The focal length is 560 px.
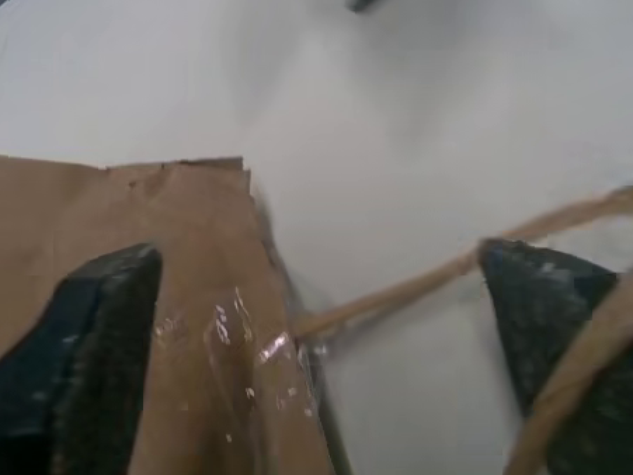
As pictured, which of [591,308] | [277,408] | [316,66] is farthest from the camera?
[316,66]

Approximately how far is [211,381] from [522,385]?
0.06 meters

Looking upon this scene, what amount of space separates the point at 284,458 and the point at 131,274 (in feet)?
0.15

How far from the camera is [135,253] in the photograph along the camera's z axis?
9.4 centimetres

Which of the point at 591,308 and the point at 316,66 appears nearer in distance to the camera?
the point at 591,308

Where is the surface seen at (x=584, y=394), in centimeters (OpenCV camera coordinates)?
(3.3, 2.0, 7.2)

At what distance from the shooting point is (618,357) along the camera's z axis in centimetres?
6.7

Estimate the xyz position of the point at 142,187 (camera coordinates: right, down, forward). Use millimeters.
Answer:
(-47, -13, 147)

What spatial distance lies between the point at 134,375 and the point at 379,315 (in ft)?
0.23

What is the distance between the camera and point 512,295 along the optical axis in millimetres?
91

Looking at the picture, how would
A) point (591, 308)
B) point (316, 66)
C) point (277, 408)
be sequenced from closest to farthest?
1. point (591, 308)
2. point (277, 408)
3. point (316, 66)

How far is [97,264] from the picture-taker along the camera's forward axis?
86mm

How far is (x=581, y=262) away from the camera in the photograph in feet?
0.28

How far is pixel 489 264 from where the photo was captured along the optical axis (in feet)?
0.34

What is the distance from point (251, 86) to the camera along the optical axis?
0.24 m

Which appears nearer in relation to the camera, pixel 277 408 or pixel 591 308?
pixel 591 308

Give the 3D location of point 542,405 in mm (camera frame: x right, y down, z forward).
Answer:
(31, 23, 79)

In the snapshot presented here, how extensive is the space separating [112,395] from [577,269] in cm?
6.7

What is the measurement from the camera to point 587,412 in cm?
7.2

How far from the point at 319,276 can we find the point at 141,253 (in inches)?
2.81

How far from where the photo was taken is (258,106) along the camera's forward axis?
23.3 cm
